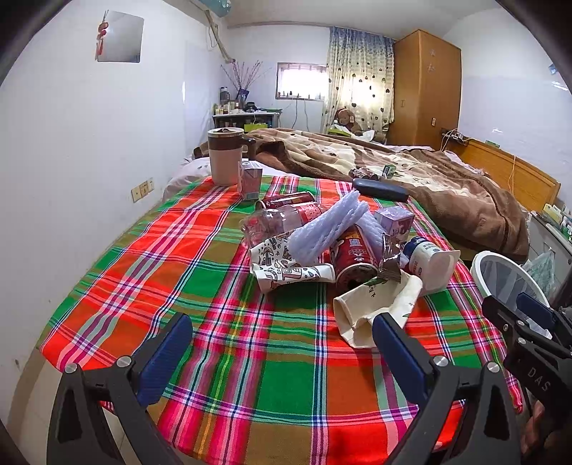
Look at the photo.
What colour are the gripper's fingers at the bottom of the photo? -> Black
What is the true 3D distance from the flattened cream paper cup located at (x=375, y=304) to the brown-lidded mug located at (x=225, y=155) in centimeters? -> About 43.6 cm, straight-line.
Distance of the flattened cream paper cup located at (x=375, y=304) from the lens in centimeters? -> About 20.1 cm.
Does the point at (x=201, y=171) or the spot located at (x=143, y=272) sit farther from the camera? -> It would be the point at (x=201, y=171).
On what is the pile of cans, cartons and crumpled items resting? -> The pile is resting on a plaid cloth.
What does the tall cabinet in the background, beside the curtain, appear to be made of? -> The tall cabinet appears to be made of wood.
